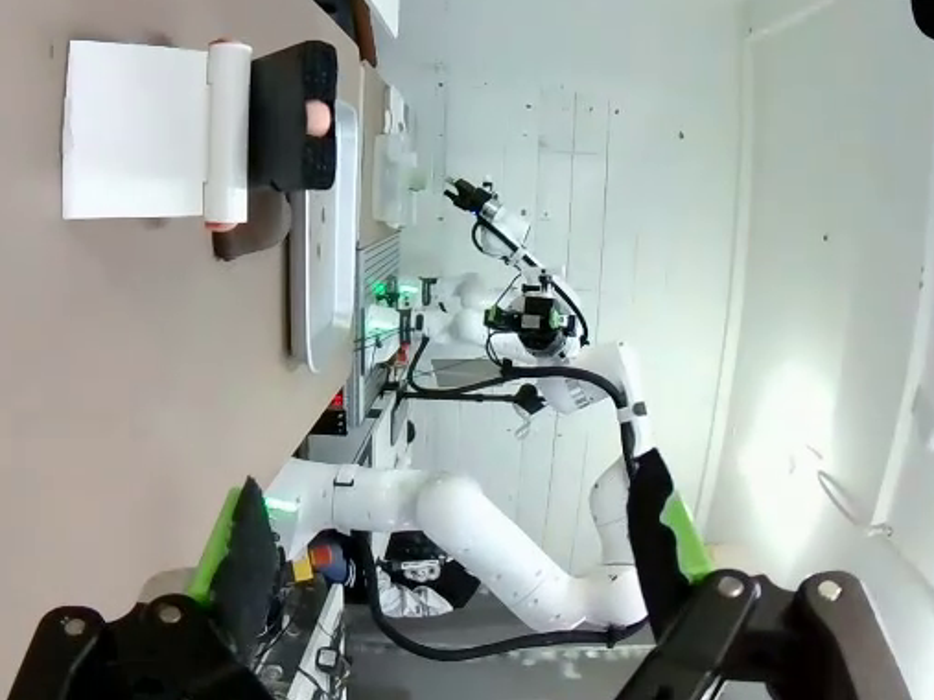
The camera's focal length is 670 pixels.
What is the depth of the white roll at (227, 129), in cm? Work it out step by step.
Physical size ≈ 10.7 cm
Edge pixels: (225, 222), (229, 43)
Size in pixels = √((229 - 225)² + (222 - 43)²) = 179 px
Distance = focal length × physical size / size in pixels = 670 × 10.7 / 179 = 40.1 cm
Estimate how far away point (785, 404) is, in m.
2.905
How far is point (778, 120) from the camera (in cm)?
310.3
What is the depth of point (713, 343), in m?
3.715
